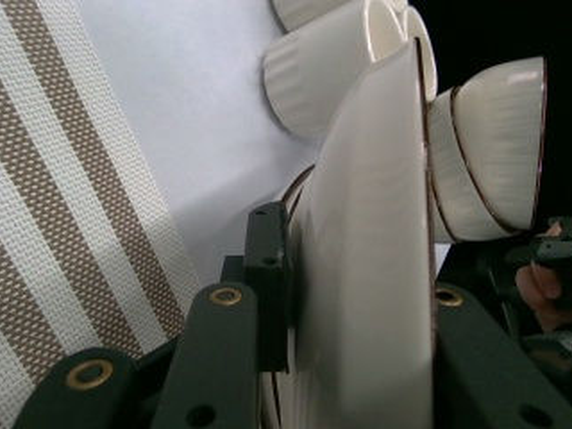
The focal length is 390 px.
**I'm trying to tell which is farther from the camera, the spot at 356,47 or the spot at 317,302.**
The spot at 356,47.

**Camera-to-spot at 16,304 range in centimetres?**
11.4 cm.

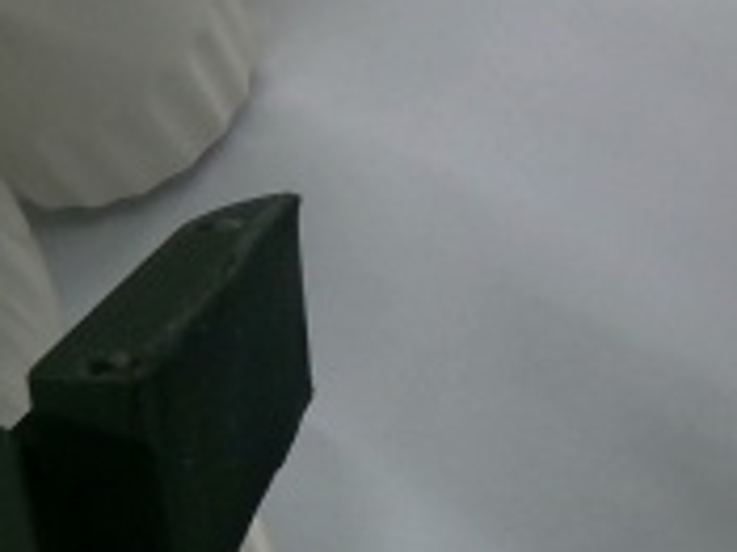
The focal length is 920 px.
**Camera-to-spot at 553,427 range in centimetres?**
15.3 cm.

